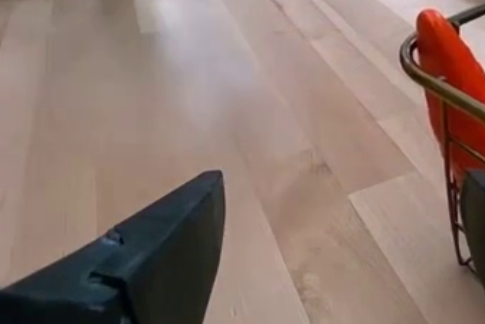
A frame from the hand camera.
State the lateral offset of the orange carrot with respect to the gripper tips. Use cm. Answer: right 4.0 cm
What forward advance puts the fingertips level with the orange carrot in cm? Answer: roughly 5.4 cm
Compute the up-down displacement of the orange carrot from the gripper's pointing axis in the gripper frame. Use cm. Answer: up 1.8 cm
